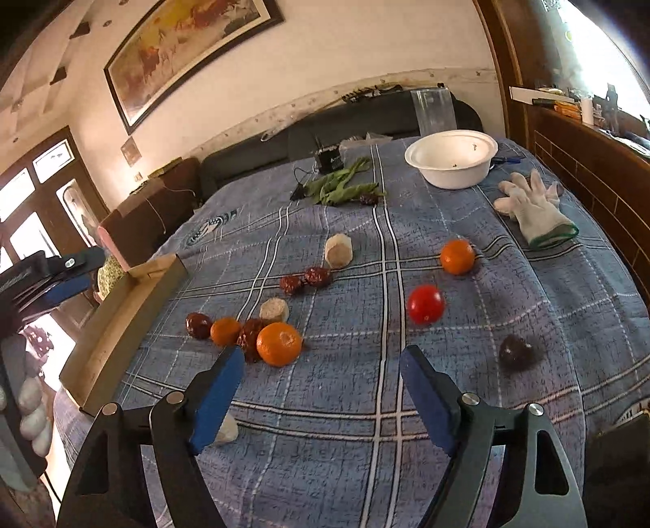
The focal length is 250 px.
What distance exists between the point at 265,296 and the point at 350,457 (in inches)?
7.59

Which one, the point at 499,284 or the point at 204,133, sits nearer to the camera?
the point at 499,284

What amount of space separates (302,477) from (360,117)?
1.401 meters

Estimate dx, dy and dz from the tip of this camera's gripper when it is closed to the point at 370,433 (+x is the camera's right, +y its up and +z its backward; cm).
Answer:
(3.0, -6.0, -0.5)

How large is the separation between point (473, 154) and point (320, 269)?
317 millimetres

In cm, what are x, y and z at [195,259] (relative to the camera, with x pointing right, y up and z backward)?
(-22.5, 3.8, -40.7)

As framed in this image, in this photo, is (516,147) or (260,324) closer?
(260,324)

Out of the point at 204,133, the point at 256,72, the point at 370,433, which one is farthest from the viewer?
the point at 204,133

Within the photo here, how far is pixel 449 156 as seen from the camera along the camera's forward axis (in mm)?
341

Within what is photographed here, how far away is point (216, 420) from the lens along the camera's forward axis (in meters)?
0.072

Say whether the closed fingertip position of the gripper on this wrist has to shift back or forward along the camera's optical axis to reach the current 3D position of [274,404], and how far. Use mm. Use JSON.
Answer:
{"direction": "forward", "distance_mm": 41}

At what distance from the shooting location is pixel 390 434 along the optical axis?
129 mm

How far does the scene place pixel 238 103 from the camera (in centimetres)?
136.7

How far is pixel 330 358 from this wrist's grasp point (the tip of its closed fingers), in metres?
0.065

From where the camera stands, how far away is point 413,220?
0.842 feet

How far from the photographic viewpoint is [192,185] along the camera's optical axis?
1.642m

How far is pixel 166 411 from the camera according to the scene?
61 millimetres

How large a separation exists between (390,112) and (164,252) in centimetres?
120.1

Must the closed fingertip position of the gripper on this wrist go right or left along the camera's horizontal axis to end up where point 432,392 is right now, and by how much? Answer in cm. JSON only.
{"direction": "right", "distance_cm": 3.8}

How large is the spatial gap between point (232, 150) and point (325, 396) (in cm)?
173.0

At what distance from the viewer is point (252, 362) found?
206 mm

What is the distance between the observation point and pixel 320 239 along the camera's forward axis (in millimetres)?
316

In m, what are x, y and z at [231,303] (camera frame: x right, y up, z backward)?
(-0.107, -0.027, -0.286)

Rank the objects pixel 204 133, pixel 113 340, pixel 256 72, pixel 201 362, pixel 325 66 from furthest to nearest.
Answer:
pixel 204 133
pixel 256 72
pixel 325 66
pixel 113 340
pixel 201 362

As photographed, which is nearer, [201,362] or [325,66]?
[201,362]

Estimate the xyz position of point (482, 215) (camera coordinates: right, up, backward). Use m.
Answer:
(0.180, 0.073, -0.231)

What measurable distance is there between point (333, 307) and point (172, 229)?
169.8 cm
